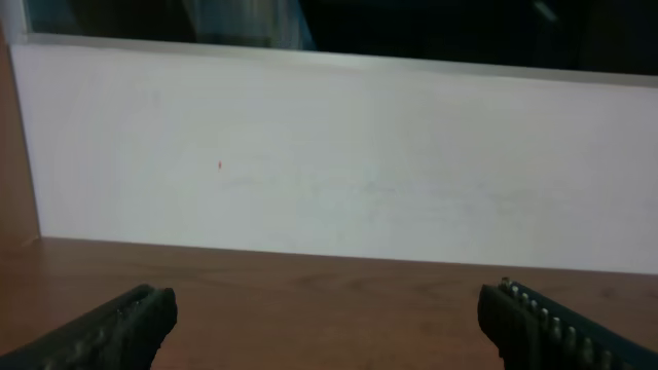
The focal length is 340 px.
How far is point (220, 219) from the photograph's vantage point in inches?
25.16

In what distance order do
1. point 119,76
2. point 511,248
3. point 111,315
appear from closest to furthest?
1. point 111,315
2. point 119,76
3. point 511,248

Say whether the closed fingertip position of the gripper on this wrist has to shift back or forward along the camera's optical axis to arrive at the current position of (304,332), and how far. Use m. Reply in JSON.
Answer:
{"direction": "forward", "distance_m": 0.349}

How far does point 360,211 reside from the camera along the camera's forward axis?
2.071 feet

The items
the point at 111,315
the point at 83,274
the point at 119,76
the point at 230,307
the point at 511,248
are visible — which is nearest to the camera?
the point at 111,315

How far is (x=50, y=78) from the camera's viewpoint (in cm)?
58.2

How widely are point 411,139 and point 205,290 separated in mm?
430

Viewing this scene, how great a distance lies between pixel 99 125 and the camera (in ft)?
1.972

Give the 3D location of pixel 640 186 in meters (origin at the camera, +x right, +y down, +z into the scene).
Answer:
(0.573, 0.001, 0.614)

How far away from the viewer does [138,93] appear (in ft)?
1.929

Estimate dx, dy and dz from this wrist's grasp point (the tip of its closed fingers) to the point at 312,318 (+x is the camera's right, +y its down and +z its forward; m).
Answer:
(-0.028, 0.155, 0.378)

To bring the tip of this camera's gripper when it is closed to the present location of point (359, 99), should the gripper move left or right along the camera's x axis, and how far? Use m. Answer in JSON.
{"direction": "right", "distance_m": 0.048}

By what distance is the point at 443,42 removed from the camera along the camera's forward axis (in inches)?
23.19

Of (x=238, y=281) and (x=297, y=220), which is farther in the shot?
(x=297, y=220)

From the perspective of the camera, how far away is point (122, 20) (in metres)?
0.600

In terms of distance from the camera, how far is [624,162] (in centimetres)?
60.5

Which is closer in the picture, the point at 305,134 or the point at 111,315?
the point at 111,315

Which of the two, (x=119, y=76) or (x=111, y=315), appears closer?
(x=111, y=315)

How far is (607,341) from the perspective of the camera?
0.061m

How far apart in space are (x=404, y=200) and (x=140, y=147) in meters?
0.499

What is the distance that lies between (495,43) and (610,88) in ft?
0.702

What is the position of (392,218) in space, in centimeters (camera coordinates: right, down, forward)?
(11.3, 6.2, 63.4)

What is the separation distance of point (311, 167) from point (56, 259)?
47.6cm

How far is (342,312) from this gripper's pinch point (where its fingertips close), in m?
0.422

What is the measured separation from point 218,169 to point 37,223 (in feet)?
1.226

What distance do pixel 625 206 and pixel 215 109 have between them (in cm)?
78.2

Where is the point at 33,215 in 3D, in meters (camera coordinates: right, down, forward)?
(-0.567, 0.056, 0.625)
